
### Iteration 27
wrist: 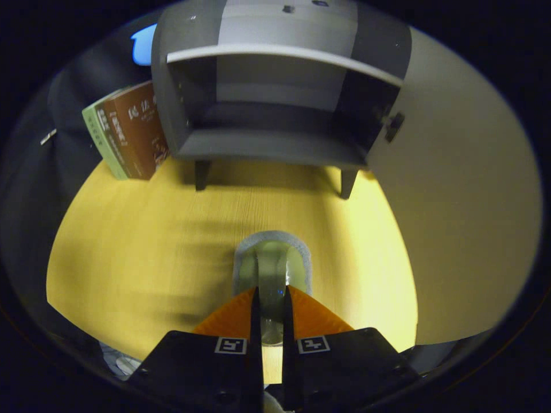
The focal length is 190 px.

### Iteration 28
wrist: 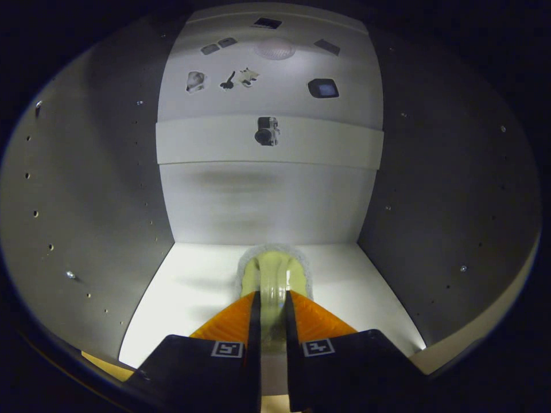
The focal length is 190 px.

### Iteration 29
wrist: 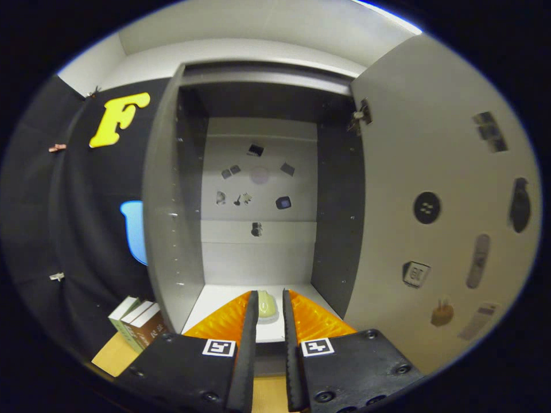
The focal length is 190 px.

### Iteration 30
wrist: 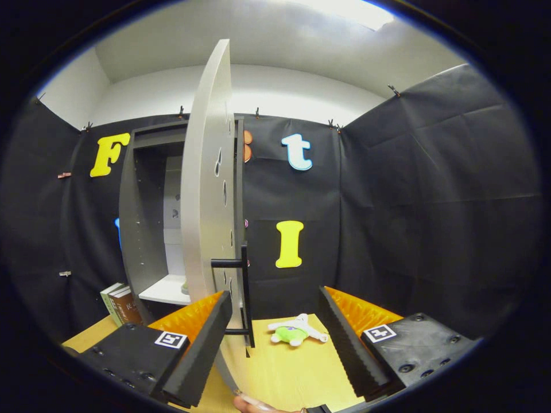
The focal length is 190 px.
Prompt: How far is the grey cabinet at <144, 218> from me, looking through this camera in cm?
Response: 59

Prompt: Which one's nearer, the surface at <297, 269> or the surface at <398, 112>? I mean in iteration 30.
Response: surface at <398, 112>

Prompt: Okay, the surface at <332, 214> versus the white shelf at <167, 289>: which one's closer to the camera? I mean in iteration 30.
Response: white shelf at <167, 289>

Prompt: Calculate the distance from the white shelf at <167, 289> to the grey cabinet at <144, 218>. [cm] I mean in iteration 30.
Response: 32

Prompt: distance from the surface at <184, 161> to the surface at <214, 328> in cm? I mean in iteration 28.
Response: 25

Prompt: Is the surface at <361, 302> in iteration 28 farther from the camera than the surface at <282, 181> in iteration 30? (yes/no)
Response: no

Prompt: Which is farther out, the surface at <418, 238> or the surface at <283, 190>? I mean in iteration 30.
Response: surface at <283, 190>

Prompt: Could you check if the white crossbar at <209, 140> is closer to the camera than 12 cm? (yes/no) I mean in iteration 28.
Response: no

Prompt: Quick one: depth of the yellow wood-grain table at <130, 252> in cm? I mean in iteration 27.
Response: 25

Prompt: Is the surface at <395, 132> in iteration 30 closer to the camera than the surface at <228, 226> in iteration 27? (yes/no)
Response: no

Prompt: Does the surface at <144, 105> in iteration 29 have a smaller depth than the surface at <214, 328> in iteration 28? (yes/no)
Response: no

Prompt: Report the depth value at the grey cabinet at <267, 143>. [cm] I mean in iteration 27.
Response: 28

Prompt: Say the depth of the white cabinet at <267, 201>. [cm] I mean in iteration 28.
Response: 29

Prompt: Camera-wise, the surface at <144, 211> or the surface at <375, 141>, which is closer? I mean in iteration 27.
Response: surface at <375, 141>

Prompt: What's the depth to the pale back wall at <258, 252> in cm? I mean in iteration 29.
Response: 55

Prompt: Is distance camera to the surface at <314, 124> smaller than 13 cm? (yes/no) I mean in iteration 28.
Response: no

